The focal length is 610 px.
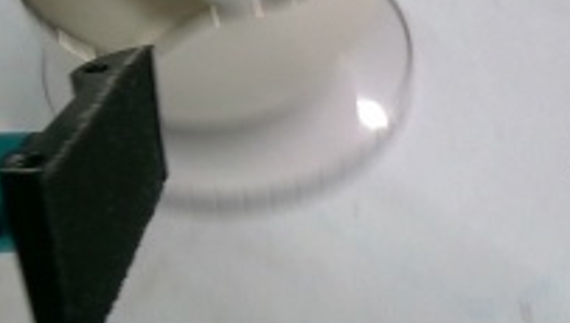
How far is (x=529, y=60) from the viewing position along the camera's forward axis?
11.19 inches

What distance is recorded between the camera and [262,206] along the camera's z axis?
233mm

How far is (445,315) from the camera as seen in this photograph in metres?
0.211

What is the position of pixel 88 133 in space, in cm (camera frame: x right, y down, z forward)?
(-2.6, -0.4, 8.2)

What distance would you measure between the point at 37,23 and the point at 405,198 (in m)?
0.146

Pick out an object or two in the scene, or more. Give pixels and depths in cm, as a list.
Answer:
- bowl [248, 46]: 18.1 cm

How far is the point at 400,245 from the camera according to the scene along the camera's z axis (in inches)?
8.94

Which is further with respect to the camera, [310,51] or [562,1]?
[562,1]

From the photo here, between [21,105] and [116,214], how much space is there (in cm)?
20.3

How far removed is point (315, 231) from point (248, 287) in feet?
0.107

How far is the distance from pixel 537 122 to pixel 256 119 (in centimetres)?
12.3

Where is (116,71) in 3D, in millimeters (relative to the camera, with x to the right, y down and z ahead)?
(-26, -14, 96)

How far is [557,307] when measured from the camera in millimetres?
212

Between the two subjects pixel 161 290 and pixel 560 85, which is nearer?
pixel 161 290

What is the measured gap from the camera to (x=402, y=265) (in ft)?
0.730

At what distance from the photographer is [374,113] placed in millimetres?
249

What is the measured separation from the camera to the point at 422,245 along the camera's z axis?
227 millimetres

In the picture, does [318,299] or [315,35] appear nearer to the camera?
[315,35]
